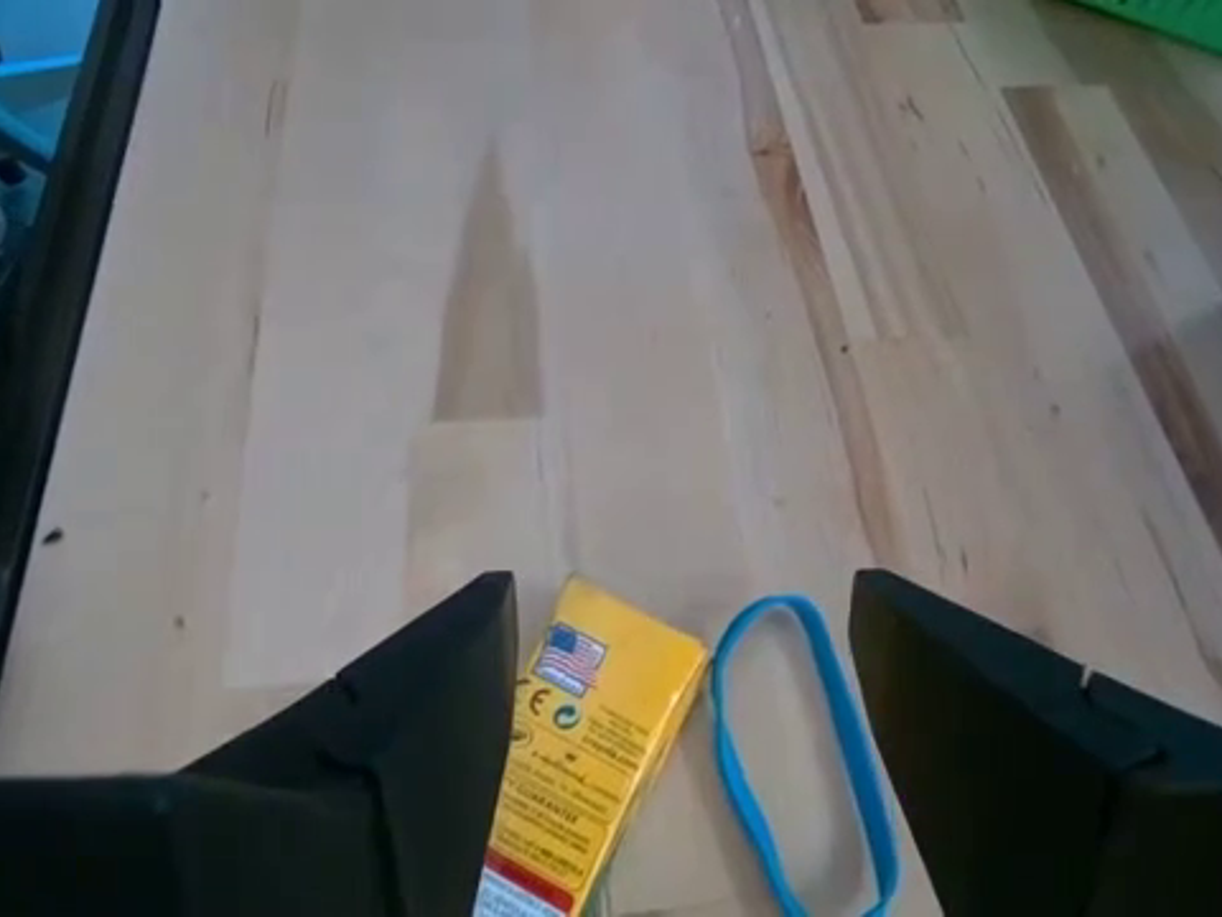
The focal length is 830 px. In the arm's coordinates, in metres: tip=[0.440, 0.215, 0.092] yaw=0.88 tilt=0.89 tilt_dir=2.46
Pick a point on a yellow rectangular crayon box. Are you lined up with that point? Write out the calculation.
Yellow rectangular crayon box: at (609, 683)
Where the gripper would land if lowered vertically: (677, 737)
Offset right in the image ~ -0.015 m
Offset up in the image ~ 0.011 m
Image right, in the arm's axes = (cos(yaw), sin(yaw)) = (cos(0.88), sin(0.88)) = (0.637, 0.771)
Image up, in the arm's axes = (-sin(yaw), cos(yaw)) = (-0.771, 0.637)
Move = offset right * image right + offset up * image up = -0.015 * (0.637, 0.771) + 0.011 * (-0.771, 0.637) = (-0.018, -0.005) m
New position = tip + move = (0.440, 0.215) + (-0.018, -0.005) = (0.422, 0.210) m
Length of the move = sqrt((-0.018)**2 + (-0.005)**2) = 0.019 m
Lined up (within 0.02 m)? 0.019 < 0.02, so yes
